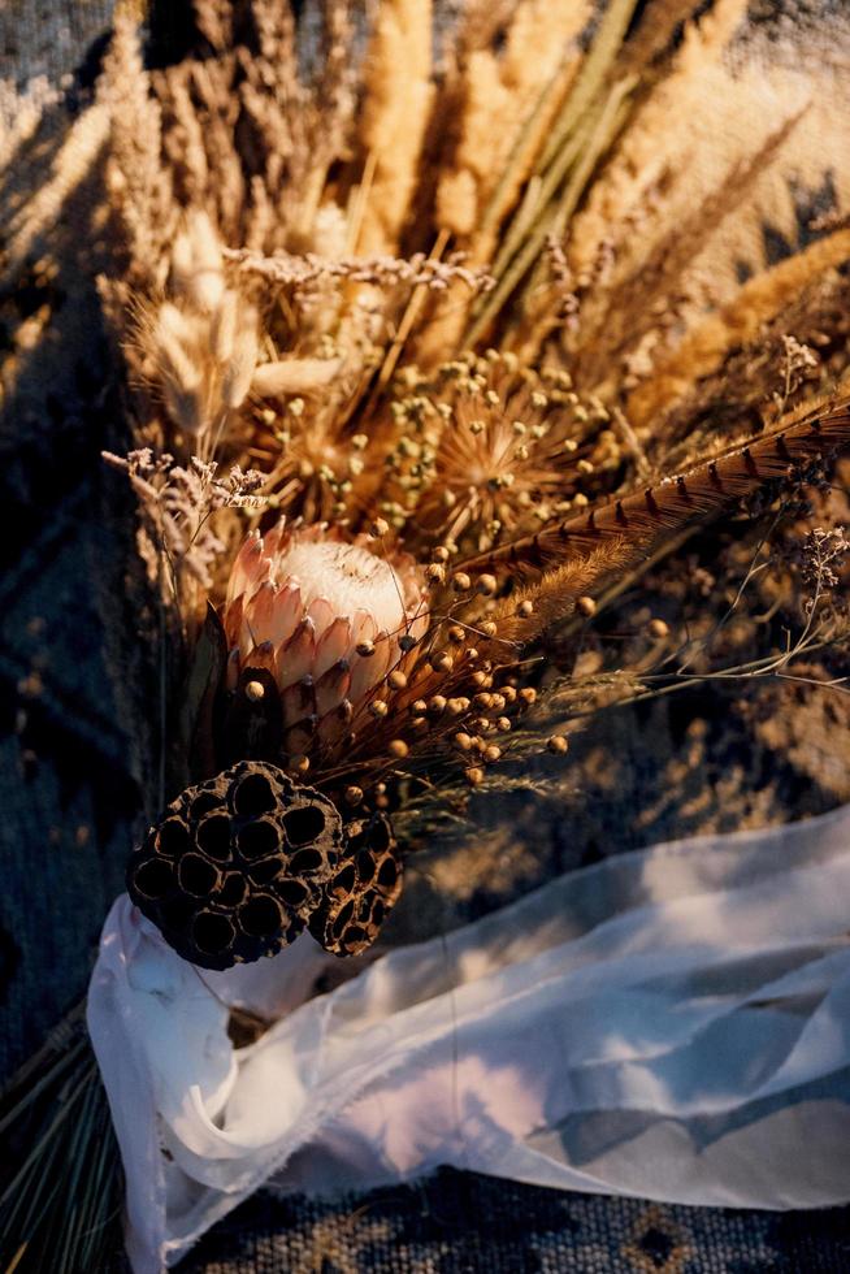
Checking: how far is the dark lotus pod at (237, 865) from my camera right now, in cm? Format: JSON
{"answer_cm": 54.5}

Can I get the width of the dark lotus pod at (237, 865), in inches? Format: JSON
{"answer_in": 2.8}

